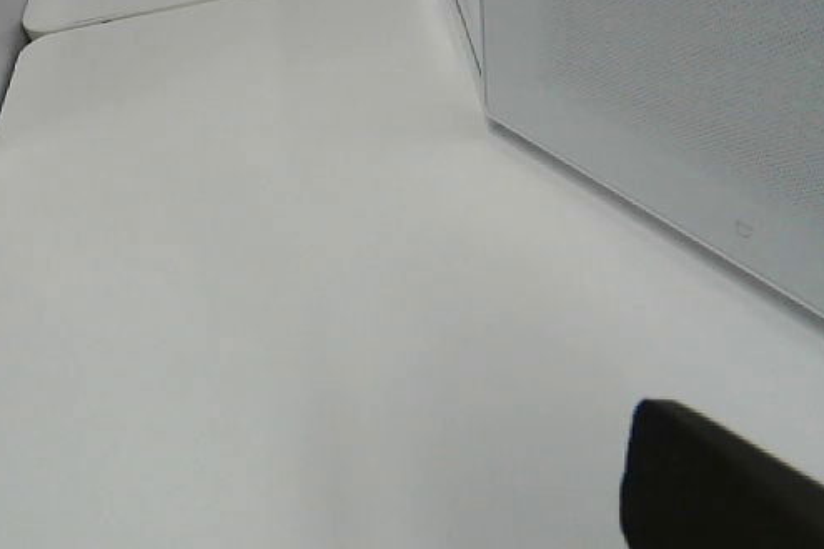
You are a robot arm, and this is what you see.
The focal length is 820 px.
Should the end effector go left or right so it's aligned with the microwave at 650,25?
Confirmed: right.
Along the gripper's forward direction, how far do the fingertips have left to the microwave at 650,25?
Approx. 28.6 centimetres.
